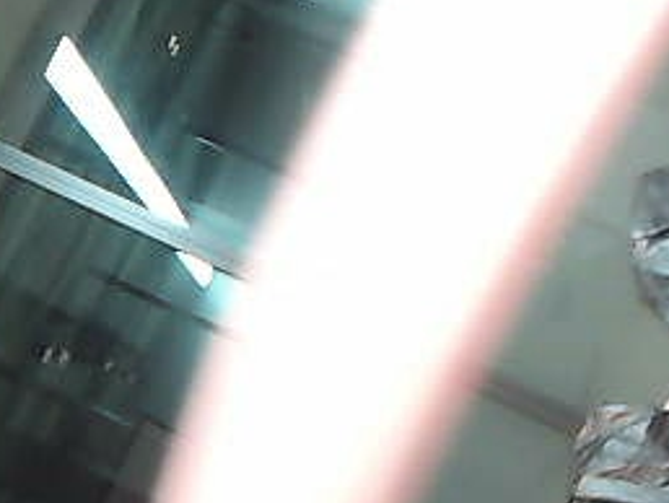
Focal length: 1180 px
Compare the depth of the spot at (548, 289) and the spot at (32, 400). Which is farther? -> the spot at (32, 400)
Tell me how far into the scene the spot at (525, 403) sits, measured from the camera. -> 2.84m
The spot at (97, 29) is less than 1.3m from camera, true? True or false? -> false
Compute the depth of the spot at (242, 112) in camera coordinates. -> 3.15m
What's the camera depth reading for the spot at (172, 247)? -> 2.78m
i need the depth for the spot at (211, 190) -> 3.14m
